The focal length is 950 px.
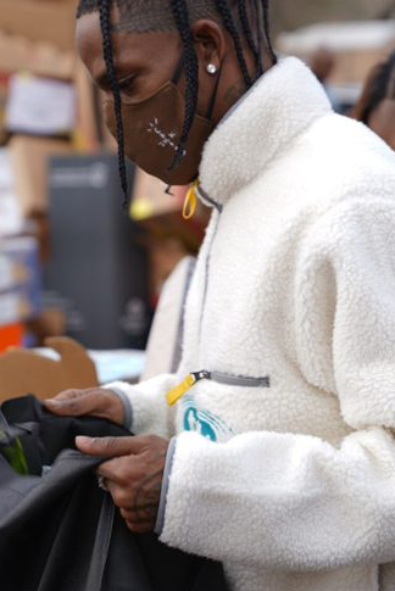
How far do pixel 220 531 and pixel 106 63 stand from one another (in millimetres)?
548

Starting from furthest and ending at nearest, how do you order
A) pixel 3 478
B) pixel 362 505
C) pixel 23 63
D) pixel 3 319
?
pixel 23 63 > pixel 3 319 > pixel 3 478 > pixel 362 505

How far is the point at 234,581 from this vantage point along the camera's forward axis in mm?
1132

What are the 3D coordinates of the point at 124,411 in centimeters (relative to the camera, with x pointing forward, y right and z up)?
(132, -10, -16)

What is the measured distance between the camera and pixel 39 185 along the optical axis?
5.73 meters

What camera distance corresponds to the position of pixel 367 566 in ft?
3.53

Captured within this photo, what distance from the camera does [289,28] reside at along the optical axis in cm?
1397

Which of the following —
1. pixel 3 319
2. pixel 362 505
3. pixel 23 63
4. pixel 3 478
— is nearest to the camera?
pixel 362 505

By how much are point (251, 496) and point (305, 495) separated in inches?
2.1

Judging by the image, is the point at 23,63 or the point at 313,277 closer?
the point at 313,277

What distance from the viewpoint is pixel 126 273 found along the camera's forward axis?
5.62 m

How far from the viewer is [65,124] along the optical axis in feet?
20.5

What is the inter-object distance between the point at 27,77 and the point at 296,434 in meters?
5.45

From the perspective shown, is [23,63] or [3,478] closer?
[3,478]

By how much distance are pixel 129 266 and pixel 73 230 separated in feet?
1.29

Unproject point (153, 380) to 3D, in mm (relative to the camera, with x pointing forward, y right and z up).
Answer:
(1422, -66, -126)

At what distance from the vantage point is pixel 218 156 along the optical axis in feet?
3.77

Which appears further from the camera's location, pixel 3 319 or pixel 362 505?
pixel 3 319

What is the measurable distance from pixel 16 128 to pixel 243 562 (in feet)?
17.9

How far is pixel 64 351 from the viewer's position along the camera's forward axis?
1939mm

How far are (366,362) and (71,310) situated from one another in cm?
472

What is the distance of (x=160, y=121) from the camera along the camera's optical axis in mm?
1148

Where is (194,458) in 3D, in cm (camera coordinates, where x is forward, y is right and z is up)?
(99, 0, -17)
